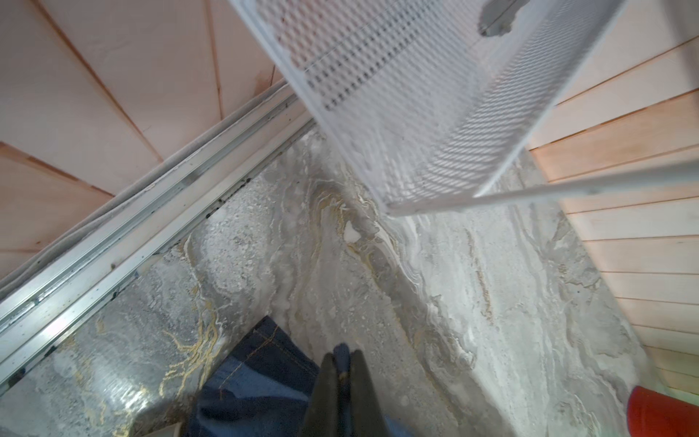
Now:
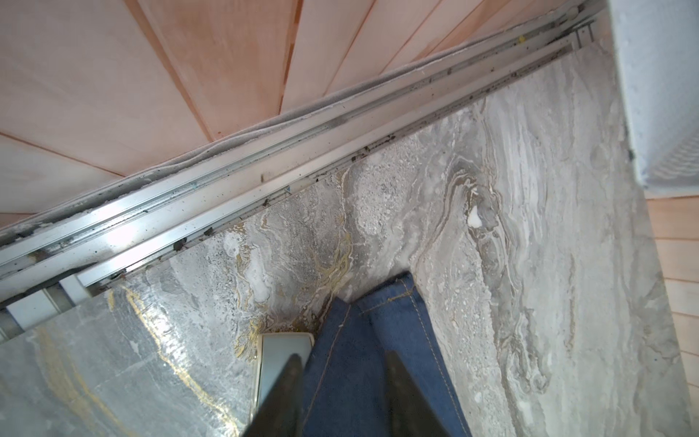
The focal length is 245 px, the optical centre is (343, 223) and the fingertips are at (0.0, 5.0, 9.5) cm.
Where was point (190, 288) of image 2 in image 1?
[25, 430]
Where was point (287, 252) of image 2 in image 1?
[138, 346]
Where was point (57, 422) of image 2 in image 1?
out of view
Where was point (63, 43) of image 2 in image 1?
out of view
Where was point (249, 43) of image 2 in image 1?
out of view
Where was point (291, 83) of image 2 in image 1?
[90, 174]
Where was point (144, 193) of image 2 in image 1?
out of view
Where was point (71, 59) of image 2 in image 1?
out of view
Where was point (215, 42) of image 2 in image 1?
out of view
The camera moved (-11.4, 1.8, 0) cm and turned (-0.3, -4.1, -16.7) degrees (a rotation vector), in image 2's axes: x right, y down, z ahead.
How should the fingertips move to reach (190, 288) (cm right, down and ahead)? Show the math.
Same point in image 1: (25, 430)
Lens distortion: small
Corrected for the turn = (25, 430) rotated by (0.3, 4.1, 16.7) degrees = (29, 321)
Disparity in x = 29 − 190 = -161 px
Pixels from centre = 29 − 343 = -314 px
Depth = (focal length × move right − pixels from centre × move ahead) ÷ disparity = (245 × (-11.4) − (-314) × 0) ÷ (-161) = (-2793 − 0) ÷ (-161) = -2793 ÷ (-161) = 17.3 cm
Right of the camera ≈ -10.7 cm
Down from the camera ≈ 4.3 cm
Offset = (right, down, depth) − fingertips = (-10.7, 4.3, 17.3) − (0.0, 5.0, 9.5) = (-10.7, -0.7, 7.8) cm
If I closed now, would that point be between the fingertips? no
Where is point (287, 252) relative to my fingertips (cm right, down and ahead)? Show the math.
Same point in image 1: (138, 346)
Lens distortion: small
Corrected for the turn = (138, 346) rotated by (0.3, 4.1, 16.7) degrees = (142, 280)
Disparity in x = 142 − 287 = -145 px
Pixels from centre = 142 − 343 = -201 px
Depth = (focal length × move right − pixels from centre × move ahead) ÷ disparity = (245 × (-11.4) − (-201) × 0) ÷ (-145) = (-2793 − 0) ÷ (-145) = -2793 ÷ (-145) = 19.3 cm
Right of the camera ≈ -4.4 cm
Down from the camera ≈ 2.1 cm
Offset = (right, down, depth) − fingertips = (-4.4, 2.1, 19.3) − (0.0, 5.0, 9.5) = (-4.4, -2.9, 9.8) cm
If I closed now, would that point be between the fingertips? no
